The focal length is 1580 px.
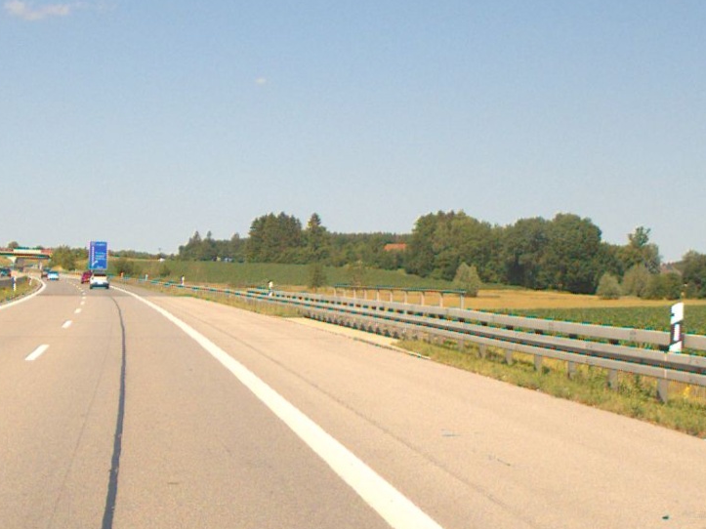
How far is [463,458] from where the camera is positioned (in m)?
13.6

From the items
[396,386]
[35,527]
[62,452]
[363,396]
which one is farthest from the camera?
[396,386]

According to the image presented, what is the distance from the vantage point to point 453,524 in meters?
9.87

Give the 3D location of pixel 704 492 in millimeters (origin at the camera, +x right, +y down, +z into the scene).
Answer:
(2523, 1569, 11712)

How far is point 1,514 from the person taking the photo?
9.90m

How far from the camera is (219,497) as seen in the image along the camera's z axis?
10902 millimetres

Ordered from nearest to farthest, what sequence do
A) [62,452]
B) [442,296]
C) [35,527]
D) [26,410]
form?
[35,527] → [62,452] → [26,410] → [442,296]

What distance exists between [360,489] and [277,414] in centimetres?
614

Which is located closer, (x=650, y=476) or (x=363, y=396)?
(x=650, y=476)

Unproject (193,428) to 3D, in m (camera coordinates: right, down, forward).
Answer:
(-1.59, 1.57, 15.71)

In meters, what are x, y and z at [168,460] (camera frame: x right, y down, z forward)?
(-1.52, 1.55, 12.97)

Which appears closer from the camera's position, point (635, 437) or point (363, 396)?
point (635, 437)

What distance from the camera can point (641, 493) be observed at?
11542 mm

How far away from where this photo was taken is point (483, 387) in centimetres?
2218

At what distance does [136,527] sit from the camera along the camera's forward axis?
9571 millimetres

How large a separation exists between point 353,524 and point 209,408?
8.39 m

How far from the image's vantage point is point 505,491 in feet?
37.9

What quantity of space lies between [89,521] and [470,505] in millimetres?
2648

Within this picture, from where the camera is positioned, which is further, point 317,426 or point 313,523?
point 317,426

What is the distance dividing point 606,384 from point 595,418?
5102mm

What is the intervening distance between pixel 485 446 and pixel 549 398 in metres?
5.83

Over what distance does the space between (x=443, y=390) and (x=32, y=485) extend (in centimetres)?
1043

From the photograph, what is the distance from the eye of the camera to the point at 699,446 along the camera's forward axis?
14964mm
